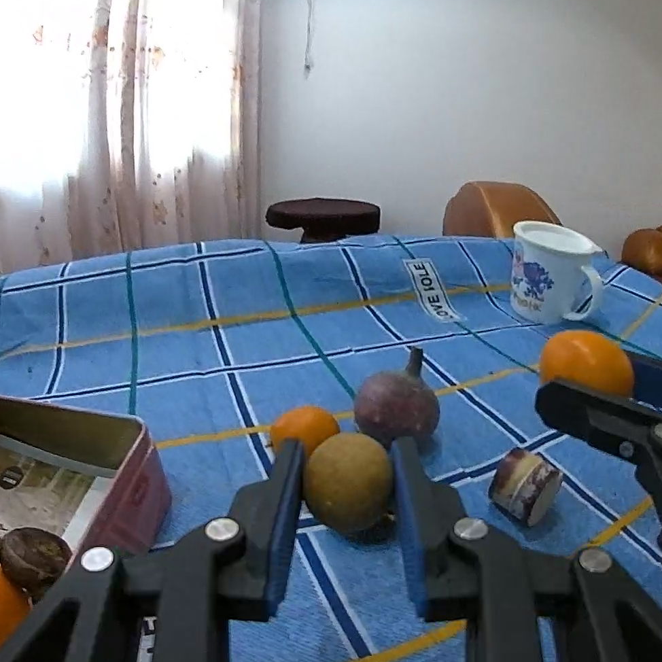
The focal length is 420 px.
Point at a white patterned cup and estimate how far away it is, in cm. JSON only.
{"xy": [553, 256], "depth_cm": 38.4}
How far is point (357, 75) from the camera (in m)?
2.100
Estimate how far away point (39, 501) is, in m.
0.176
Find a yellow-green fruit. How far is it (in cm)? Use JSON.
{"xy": [349, 471], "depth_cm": 10.3}
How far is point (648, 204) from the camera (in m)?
2.084
